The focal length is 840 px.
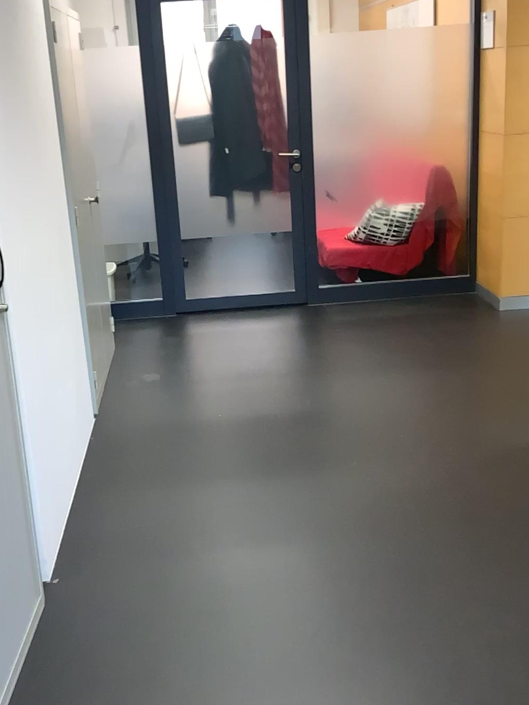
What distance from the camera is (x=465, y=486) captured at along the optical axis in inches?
124

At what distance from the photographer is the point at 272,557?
2778 millimetres

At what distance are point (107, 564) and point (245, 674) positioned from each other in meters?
0.72

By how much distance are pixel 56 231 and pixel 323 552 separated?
1.63 m

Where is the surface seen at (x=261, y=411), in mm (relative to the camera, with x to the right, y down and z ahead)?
(-18, 275, 3938)

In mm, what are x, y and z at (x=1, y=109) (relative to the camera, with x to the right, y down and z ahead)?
(-828, -765, 2562)

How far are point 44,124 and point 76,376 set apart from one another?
1121 millimetres

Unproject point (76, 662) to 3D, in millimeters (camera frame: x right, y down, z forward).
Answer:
(-512, 840, 2316)

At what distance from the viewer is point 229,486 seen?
3254 millimetres

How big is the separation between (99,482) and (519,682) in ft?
5.77

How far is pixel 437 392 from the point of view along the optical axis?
4.05m

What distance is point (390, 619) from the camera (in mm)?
2439

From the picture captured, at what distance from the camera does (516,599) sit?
2.50 metres

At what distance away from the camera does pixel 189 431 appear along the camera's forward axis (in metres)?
3.77

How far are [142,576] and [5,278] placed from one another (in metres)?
1.05

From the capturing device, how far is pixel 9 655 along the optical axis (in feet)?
7.48

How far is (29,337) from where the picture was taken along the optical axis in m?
2.67
